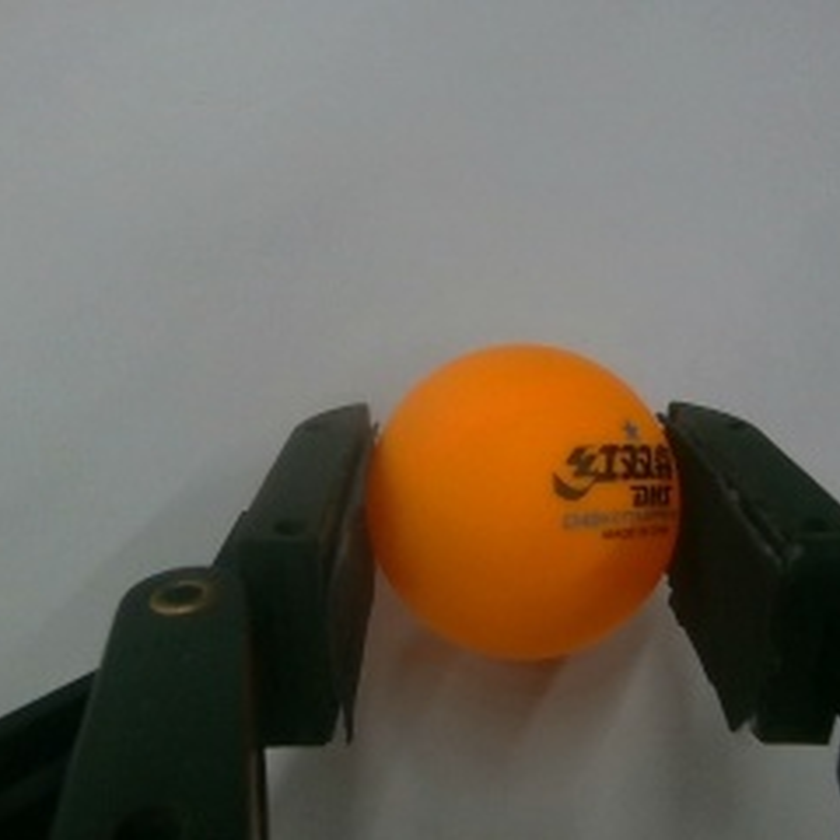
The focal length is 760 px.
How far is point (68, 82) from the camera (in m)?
0.177
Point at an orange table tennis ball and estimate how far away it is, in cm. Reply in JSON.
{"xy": [523, 498], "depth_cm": 7.1}
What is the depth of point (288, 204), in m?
0.162
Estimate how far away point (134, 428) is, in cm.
12.6
